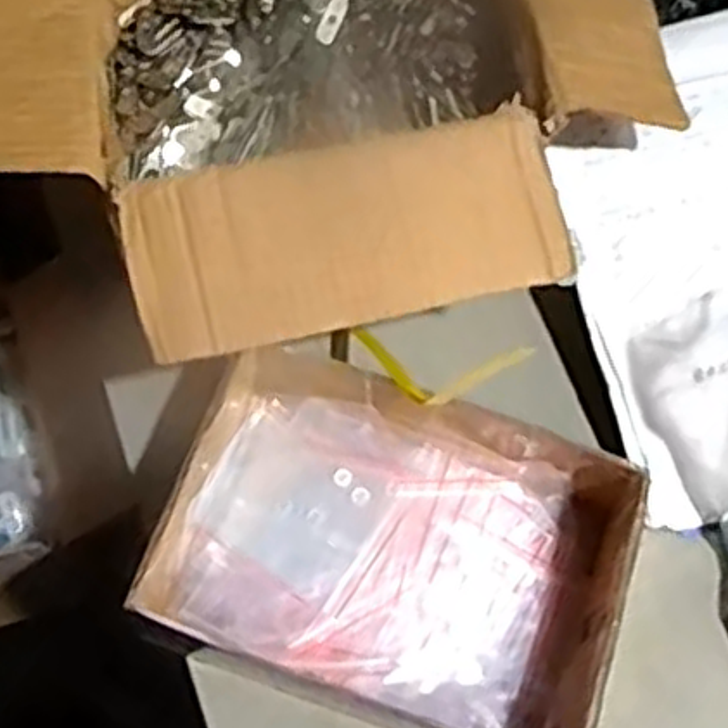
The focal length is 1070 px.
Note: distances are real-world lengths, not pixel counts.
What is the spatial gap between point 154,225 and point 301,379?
152 millimetres

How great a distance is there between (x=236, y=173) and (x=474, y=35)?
8.60 inches

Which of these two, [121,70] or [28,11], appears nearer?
[28,11]

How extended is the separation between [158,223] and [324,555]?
212mm

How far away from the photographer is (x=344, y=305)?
0.557m

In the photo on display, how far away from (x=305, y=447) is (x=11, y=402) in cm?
32.3

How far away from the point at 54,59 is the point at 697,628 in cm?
48.8

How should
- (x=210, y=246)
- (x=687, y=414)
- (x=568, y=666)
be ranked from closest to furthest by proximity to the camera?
(x=210, y=246) → (x=568, y=666) → (x=687, y=414)

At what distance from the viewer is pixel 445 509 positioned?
0.636 metres

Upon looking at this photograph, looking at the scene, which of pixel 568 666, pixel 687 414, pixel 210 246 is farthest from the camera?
pixel 687 414

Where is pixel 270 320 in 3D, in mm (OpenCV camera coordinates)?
(-48, -22, 548)

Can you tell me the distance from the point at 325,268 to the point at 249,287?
0.041 m

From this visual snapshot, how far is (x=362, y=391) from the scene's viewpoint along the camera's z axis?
0.662 metres

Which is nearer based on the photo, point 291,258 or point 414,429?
point 291,258

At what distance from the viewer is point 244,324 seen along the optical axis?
0.545m

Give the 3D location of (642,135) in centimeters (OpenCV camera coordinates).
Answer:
(18.1, -14.8, 70.1)

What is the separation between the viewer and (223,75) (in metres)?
0.686

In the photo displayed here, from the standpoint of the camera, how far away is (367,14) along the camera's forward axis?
0.697 metres

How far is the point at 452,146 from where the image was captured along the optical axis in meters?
0.581

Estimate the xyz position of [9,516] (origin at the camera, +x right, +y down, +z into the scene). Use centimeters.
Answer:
(-27.2, 11.7, 81.5)

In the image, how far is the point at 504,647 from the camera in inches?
24.05

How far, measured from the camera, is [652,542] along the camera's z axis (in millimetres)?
653

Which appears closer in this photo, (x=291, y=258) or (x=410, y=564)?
(x=291, y=258)
